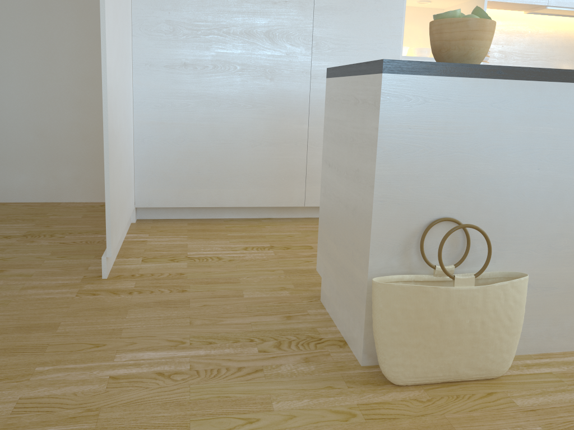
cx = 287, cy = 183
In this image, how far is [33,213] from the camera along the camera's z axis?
3.28 m

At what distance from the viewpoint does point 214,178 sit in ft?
10.5

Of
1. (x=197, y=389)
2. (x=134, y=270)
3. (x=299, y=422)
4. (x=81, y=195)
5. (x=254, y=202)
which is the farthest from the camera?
(x=81, y=195)

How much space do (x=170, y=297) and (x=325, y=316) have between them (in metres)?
0.64

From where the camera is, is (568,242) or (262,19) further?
(262,19)

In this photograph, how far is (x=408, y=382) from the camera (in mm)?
1464

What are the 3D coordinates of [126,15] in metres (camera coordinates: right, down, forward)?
(-0.87, -0.92, 2.71)

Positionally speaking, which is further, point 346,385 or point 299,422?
point 346,385

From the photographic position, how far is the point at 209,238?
287 cm

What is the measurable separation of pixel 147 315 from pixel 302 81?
186cm

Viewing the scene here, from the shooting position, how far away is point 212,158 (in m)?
3.16

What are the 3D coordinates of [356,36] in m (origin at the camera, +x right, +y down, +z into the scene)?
(0.45, -0.95, 3.19)

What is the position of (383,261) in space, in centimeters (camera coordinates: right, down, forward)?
(30, 24, 152)

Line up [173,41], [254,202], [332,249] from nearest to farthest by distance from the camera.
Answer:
1. [332,249]
2. [173,41]
3. [254,202]

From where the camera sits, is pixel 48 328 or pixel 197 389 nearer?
pixel 197 389

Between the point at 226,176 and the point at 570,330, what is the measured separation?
210 cm

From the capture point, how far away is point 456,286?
4.67 feet

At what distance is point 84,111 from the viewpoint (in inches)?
139

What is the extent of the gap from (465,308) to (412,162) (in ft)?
1.48

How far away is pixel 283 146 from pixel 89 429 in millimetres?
2222

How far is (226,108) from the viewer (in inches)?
123

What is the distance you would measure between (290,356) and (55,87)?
9.06ft

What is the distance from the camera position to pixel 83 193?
3633mm
